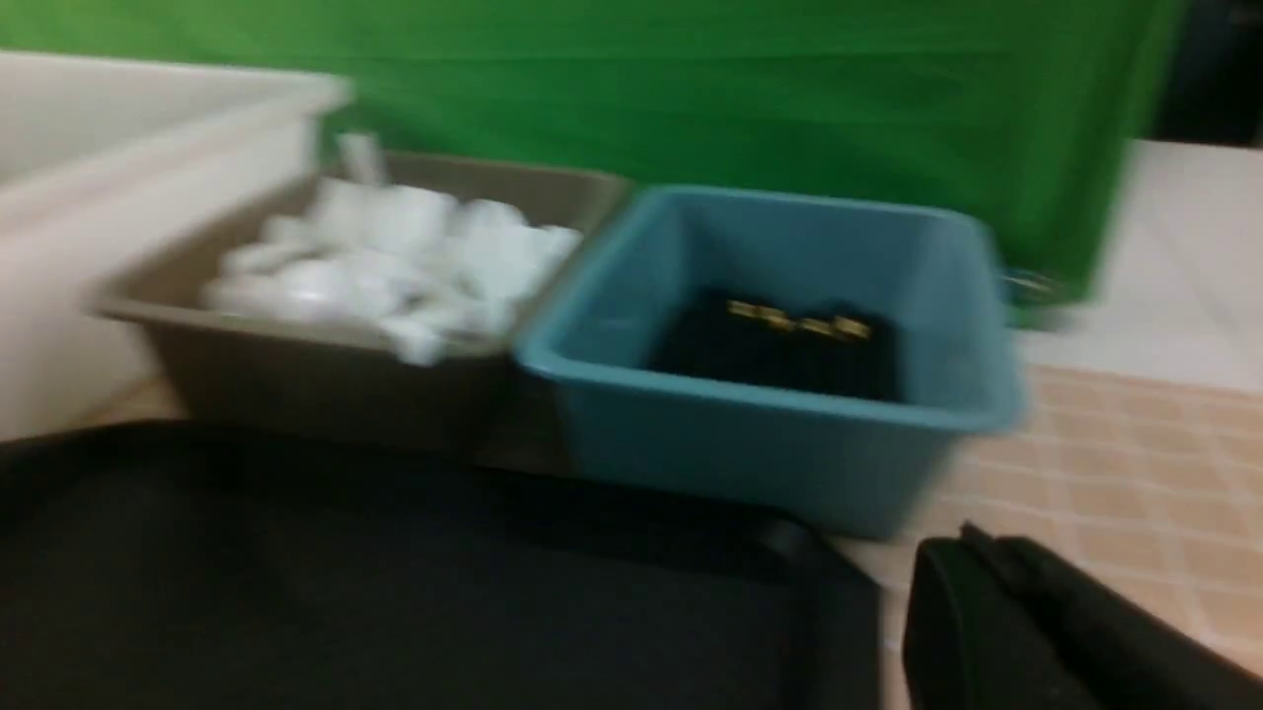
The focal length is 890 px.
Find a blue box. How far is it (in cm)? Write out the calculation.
Location: (826, 457)
Edge pixels: (525, 334), (1019, 385)
Apparent span = √((1019 - 525)² + (385 - 334)²) = 497 px
Actual span ≈ 23.4 cm
Depth = focal length × actual span / apparent span = 890 × 23.4 / 497 = 41.9 cm
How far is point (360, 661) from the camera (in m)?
0.365
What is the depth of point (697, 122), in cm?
67.0
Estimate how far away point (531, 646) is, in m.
0.378
